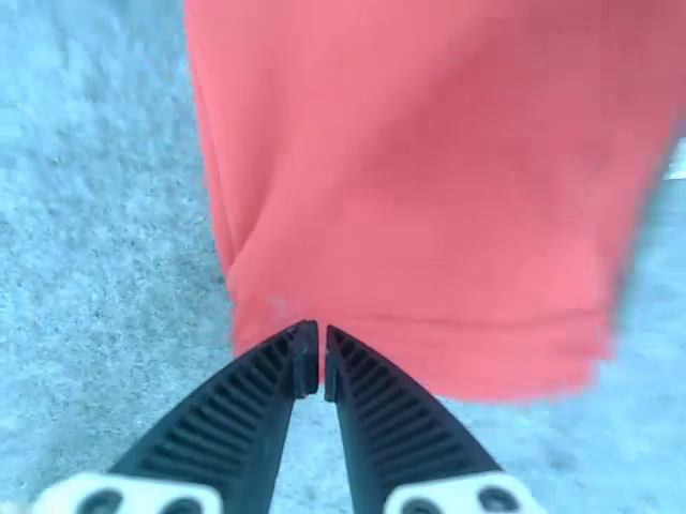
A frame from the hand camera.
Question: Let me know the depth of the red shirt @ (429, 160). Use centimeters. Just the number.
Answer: 17.9

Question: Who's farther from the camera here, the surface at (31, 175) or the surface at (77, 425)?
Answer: surface at (77, 425)

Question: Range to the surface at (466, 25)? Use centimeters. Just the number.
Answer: 15.9

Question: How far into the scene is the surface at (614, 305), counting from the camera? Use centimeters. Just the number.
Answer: 21.6

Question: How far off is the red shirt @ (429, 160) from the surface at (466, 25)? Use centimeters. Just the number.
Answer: 4.6

